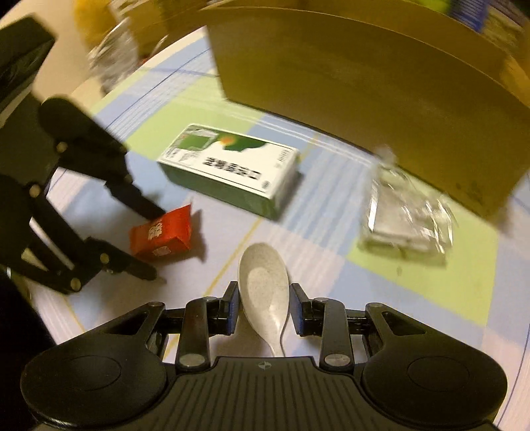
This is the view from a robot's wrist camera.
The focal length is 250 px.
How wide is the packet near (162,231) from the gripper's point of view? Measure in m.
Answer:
0.028
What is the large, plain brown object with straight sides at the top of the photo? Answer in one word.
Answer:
Box
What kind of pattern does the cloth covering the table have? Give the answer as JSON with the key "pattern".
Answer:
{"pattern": "stripes"}
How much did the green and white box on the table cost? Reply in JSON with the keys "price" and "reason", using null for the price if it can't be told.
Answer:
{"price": null, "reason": "The photo doesn't show what the box cost."}
